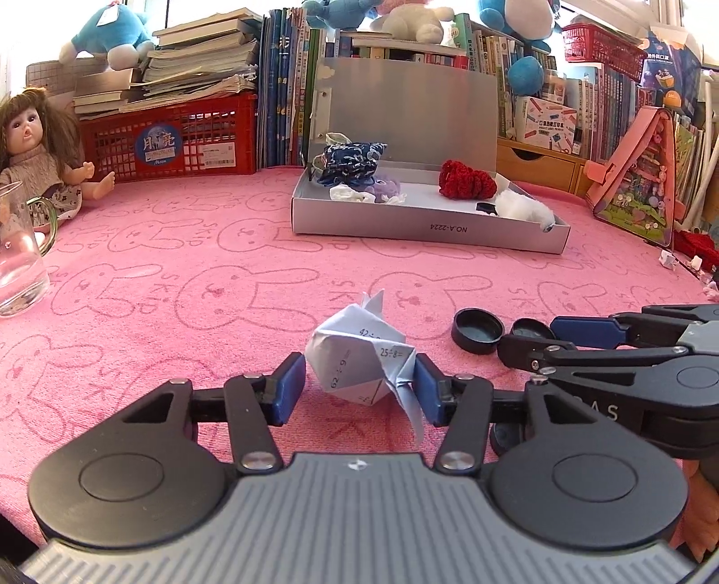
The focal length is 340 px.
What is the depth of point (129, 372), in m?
0.154
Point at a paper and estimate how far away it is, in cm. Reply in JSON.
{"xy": [360, 360], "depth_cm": 13.0}
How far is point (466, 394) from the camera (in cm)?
9.3
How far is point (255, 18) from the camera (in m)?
0.400
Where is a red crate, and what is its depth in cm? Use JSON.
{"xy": [170, 140], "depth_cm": 49.0}
